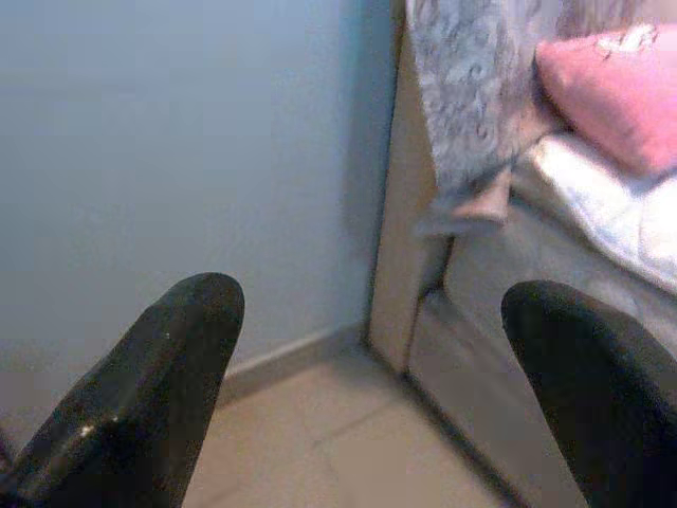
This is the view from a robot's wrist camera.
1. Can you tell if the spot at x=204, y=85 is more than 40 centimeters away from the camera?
Yes.
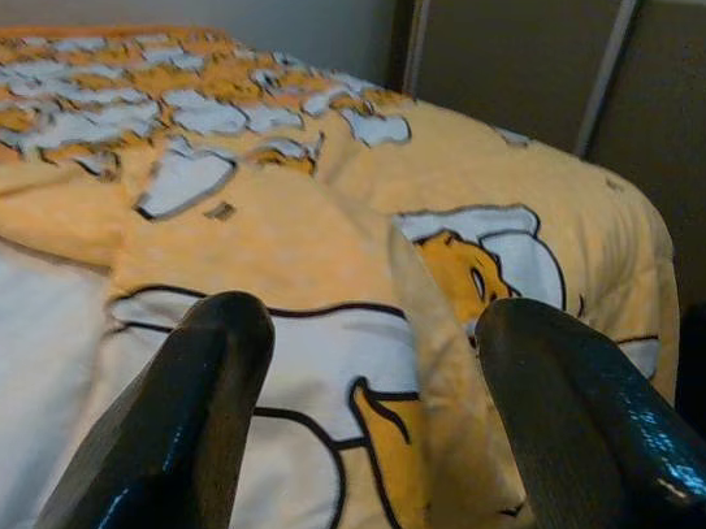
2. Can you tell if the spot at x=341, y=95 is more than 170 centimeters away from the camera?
No.
